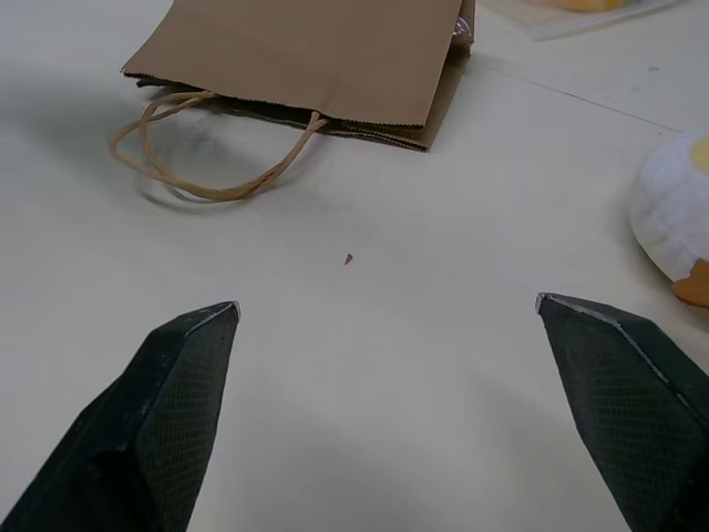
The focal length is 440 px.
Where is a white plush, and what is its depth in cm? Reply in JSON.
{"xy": [670, 191], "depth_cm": 16.8}
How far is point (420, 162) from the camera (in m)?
0.238
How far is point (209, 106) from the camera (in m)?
0.275
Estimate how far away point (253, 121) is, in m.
0.263
